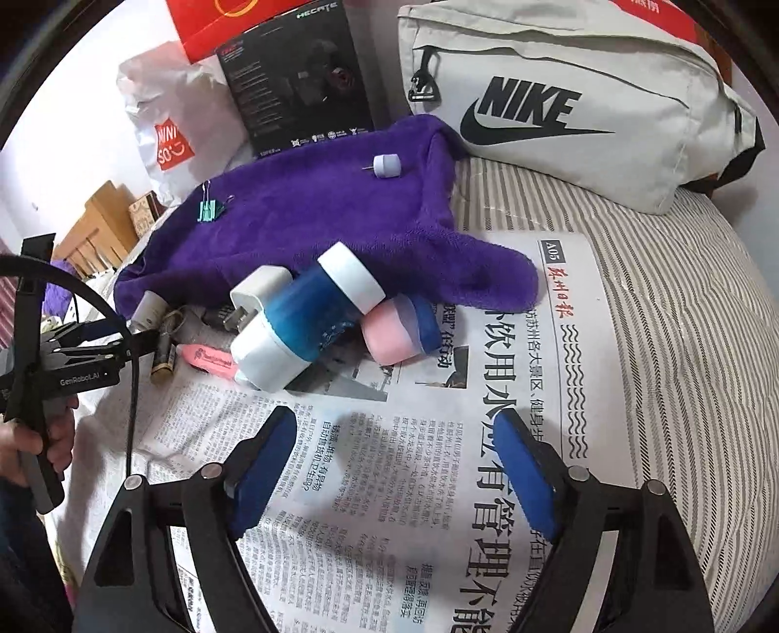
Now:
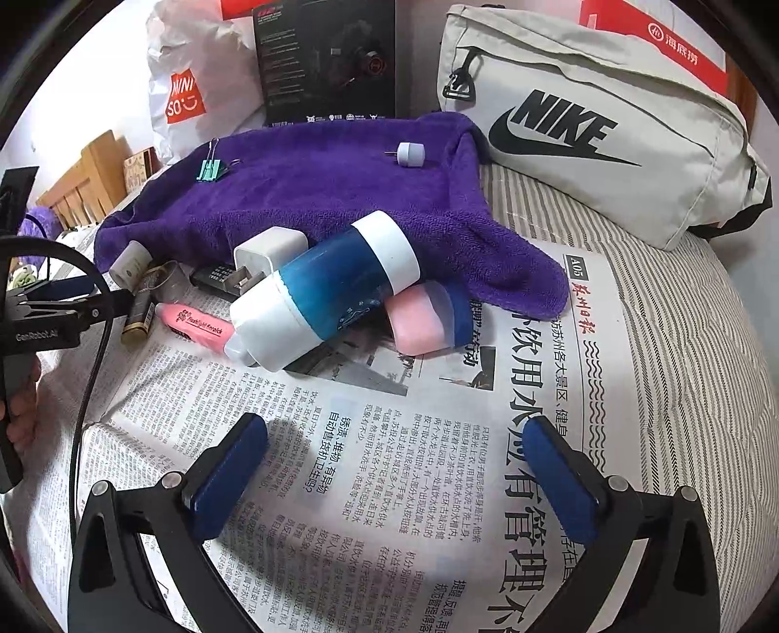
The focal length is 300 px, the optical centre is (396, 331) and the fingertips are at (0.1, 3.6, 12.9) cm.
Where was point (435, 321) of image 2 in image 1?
[402, 332]
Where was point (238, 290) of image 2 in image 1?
[239, 326]
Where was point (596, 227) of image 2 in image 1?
[579, 204]
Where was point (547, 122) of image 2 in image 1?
[512, 107]
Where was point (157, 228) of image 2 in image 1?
[168, 278]
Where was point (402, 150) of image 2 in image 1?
[378, 163]
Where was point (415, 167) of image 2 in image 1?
[392, 177]
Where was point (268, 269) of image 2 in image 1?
[258, 307]
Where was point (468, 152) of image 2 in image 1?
[433, 157]
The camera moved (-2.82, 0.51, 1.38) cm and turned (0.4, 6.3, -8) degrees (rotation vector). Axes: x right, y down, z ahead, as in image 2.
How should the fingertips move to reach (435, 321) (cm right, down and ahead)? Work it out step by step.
Match in image 1: (402, 332)
Lens distortion: small
Corrected for the turn = (402, 332) rotated by (-0.4, -6.3, 8) degrees = (369, 333)
Disparity in x = 369 - 435 = -66 px
Pixels from centre = 369 - 396 = -27 px
Depth = (focal length * move right - pixels from centre * move ahead) / disparity = (300 * (-2.82) - (-27) * 1.38) / (-66) = (-846 - (-37.26)) / (-66) = -808.74 / (-66) = 12.3 cm
Right of the camera = (x - centre x) * depth / focal length = (435 - 396) * 12.3 / 300 = 1.6 cm
Down from the camera = (y - centre y) * depth / focal length = (321 - 331) * 12.3 / 300 = -0.4 cm
From the fingertips = (right, down, depth) - fingertips = (1.6, -0.4, 12.3) - (0.1, 3.6, 12.9) = (1.5, -4.0, -0.6) cm
If I closed now, would that point be between the fingertips? no
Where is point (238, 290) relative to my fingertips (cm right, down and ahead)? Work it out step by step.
Match in image 1: (239, 326)
Lens distortion: large, but it has little effect on this depth
Corrected for the turn = (239, 326) rotated by (-0.4, -6.3, 8) degrees = (197, 302)
Disparity in x = 197 - 238 = -41 px
Pixels from centre = 197 - 396 = -199 px
Depth = (focal length * move right - pixels from centre * move ahead) / disparity = (300 * (-2.82) - (-199) * 1.38) / (-41) = (-846 - (-274.62)) / (-41) = -571.38 / (-41) = 13.9 cm
Right of the camera: about -8.1 cm
Down from the camera: about -2.1 cm
From the fingertips = (right, down, depth) - fingertips = (-8.1, -2.1, 13.9) - (0.1, 3.6, 12.9) = (-8.2, -5.7, 1.0) cm
If I closed now, would that point be between the fingertips? no
